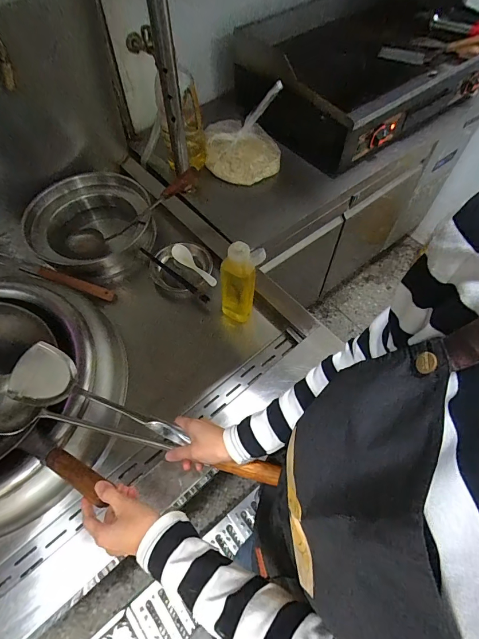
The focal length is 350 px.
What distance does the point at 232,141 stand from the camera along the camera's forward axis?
948 mm

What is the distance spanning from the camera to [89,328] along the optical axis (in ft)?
2.39

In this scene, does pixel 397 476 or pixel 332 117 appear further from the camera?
pixel 332 117

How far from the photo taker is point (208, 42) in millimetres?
1058

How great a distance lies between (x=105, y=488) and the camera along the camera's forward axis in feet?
1.47

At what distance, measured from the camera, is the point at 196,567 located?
37.3 cm

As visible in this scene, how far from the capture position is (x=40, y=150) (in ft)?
3.56

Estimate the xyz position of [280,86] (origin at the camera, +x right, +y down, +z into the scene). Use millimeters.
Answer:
(101, -572, 861)

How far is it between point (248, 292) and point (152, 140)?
2.148 feet

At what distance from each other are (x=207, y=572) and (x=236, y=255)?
0.47m

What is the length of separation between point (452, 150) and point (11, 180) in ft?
5.18

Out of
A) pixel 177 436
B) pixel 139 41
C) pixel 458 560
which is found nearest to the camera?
pixel 458 560

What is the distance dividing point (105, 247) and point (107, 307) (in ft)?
0.77

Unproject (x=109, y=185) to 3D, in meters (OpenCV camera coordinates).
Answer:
(-0.343, -0.352, 0.922)

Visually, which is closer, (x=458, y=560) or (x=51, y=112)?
(x=458, y=560)

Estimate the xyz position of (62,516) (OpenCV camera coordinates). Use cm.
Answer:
(-31.4, 34.8, 62.1)

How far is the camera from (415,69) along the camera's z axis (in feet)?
3.34

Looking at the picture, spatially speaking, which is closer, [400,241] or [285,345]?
[285,345]

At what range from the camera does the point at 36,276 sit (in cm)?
78.4

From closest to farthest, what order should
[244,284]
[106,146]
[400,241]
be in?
[244,284] < [106,146] < [400,241]

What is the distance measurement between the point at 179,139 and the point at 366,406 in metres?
0.79

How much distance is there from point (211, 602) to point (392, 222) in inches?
65.29

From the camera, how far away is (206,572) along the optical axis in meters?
0.37
